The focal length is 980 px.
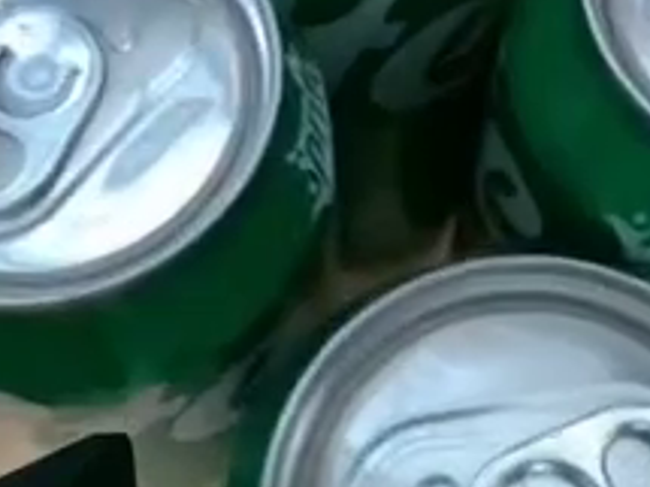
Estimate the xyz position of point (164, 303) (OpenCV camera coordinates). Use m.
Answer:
(-0.017, 0.007, 0.108)

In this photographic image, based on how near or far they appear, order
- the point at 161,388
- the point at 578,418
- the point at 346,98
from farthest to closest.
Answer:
the point at 346,98
the point at 161,388
the point at 578,418

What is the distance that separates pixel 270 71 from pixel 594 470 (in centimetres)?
5.5

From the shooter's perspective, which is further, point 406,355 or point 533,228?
point 533,228

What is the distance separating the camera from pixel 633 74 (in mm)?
109

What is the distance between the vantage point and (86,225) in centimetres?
10.5

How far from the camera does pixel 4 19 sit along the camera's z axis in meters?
0.112

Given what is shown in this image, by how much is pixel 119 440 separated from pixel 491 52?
90mm

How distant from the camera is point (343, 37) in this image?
14.3 cm

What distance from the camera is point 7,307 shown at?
0.101 m

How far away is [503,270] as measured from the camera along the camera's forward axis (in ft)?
0.328

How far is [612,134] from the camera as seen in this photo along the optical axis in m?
0.112

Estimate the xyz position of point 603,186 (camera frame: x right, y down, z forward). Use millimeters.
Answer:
(33, -7, 115)

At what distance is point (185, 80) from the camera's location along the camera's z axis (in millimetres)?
110

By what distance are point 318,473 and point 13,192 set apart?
0.043 metres

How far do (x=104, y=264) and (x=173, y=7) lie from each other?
0.031 metres

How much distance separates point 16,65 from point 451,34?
66mm

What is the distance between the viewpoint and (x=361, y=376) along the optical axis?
0.097 meters

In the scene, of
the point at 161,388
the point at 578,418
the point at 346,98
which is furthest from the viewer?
the point at 346,98

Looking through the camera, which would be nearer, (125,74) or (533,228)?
(125,74)

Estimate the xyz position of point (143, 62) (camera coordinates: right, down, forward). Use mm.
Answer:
(-20, -20, 111)

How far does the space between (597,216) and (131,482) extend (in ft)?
0.204
